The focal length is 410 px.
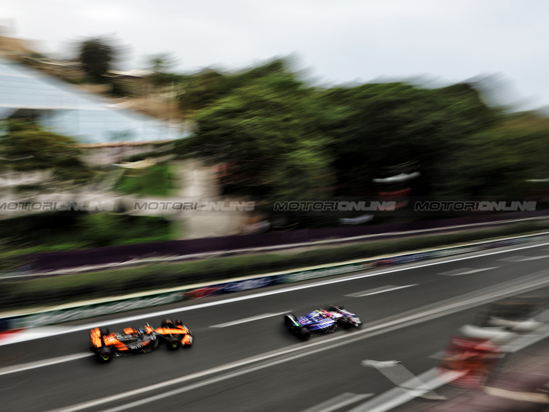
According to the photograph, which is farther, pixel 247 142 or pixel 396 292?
pixel 247 142

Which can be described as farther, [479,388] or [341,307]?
[341,307]

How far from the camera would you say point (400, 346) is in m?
10.2

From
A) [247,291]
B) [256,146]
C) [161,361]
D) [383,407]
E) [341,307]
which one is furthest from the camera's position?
[256,146]

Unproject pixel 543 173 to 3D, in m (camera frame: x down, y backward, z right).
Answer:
(-2.50, -32.25, 20.86)

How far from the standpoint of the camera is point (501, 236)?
25.1 m

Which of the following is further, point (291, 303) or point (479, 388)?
point (291, 303)

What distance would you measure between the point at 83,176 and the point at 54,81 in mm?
19635

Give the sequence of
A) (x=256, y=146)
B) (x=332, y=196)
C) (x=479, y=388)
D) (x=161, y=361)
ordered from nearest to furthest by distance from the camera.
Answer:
(x=479, y=388) → (x=161, y=361) → (x=256, y=146) → (x=332, y=196)

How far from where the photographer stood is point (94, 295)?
41.7 feet

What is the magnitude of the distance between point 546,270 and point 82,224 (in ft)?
73.7

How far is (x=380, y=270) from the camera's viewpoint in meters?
18.1

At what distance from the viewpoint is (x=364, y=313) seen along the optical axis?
12.6m

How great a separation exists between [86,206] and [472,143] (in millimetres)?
22607

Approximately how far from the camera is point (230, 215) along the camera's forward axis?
24.0 metres

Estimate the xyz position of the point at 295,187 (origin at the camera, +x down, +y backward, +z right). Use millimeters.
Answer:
(-921, -20783, 1050)

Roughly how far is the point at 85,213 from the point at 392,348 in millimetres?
17846

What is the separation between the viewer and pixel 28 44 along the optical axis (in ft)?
115

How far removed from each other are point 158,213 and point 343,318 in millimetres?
15135

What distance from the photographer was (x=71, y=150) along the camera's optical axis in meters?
19.3

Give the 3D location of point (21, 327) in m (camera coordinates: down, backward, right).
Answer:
(3.28, -10.86, -6.81)

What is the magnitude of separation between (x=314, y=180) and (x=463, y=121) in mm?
10651

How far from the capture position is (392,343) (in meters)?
10.4
